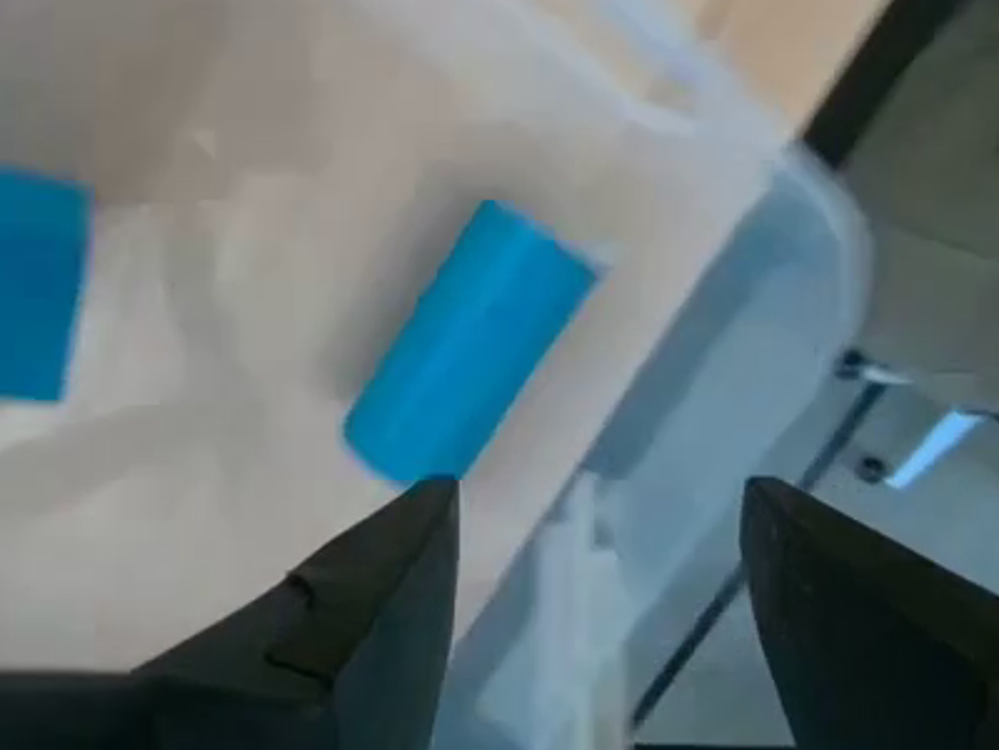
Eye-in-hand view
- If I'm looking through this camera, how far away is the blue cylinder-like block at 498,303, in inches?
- Depth: 6.8 in.
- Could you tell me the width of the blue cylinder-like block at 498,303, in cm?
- roughly 2.9 cm
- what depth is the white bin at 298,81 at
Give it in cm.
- I'd estimate 16.4 cm.
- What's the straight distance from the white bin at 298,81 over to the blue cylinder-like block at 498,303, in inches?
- Close to 2.4 in.
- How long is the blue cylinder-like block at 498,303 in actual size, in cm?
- It's about 6.5 cm long.
